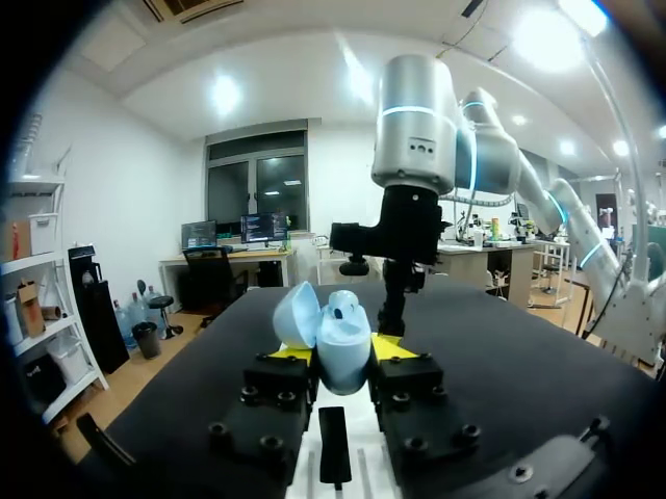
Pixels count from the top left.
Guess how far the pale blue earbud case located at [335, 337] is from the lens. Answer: 3.5 in.
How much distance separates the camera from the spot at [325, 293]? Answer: 23.7 in.
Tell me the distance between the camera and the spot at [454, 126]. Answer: 7.5 in.
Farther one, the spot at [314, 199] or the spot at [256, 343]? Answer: The spot at [314, 199].
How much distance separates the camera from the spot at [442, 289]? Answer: 22.3 in.
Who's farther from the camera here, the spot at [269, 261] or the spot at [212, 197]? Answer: The spot at [212, 197].
